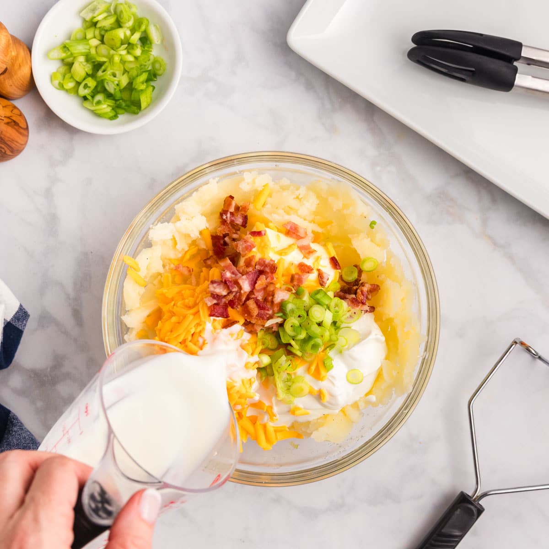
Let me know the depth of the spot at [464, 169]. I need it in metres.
0.61
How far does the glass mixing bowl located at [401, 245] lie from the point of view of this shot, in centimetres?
59
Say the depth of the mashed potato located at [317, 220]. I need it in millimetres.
578
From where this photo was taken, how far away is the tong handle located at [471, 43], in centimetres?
57
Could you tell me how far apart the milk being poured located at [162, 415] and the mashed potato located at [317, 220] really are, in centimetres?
20
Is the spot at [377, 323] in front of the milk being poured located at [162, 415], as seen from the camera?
No
